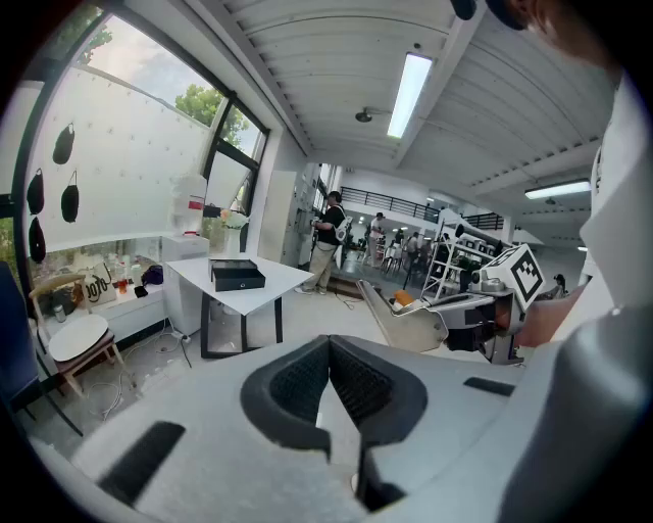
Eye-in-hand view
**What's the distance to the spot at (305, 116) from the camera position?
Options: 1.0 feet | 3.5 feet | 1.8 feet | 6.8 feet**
6.8 feet

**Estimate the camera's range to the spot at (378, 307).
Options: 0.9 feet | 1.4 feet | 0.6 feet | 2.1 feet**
0.6 feet

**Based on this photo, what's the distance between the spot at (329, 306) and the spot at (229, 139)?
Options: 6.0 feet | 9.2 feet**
9.2 feet

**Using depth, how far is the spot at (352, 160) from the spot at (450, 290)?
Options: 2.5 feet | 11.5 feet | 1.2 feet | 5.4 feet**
11.5 feet

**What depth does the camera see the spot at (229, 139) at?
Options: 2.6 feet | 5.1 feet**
5.1 feet

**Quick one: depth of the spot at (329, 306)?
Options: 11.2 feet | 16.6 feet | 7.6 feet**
7.6 feet

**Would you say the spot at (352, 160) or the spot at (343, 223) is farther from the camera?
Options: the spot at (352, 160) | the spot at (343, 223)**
the spot at (352, 160)

